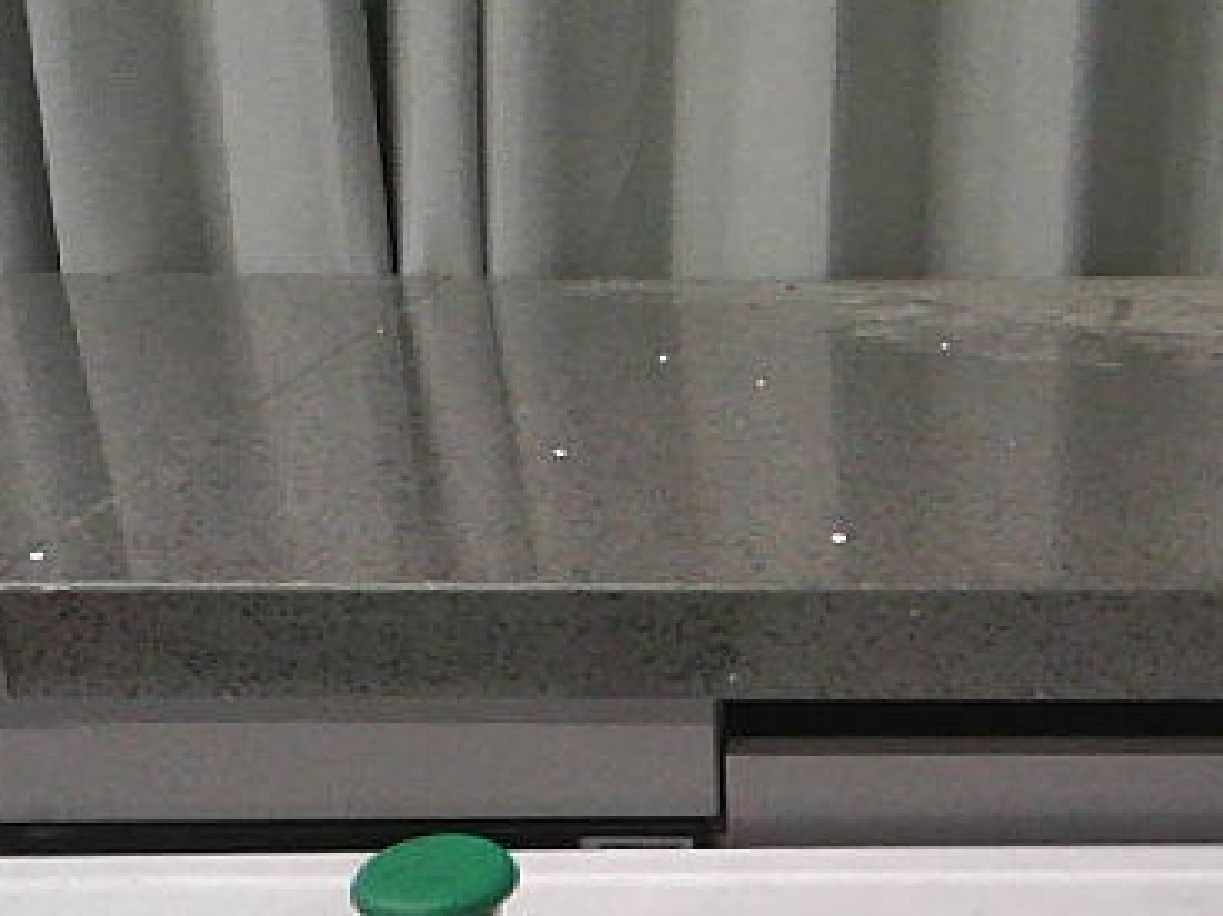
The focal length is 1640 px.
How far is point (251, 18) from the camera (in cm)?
102.0
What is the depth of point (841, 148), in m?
1.048
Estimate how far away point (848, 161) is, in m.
1.056
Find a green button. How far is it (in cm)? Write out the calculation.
Location: (438, 881)
Endpoints: (356, 903), (514, 863)
Span in pixels = sqrt((514 - 356)^2 + (903 - 863)^2) = 163 px
Real span: about 3.8 cm
Depth = focal length * real span / span in pixels = 1640 * 3.8 / 163 = 38.2 cm
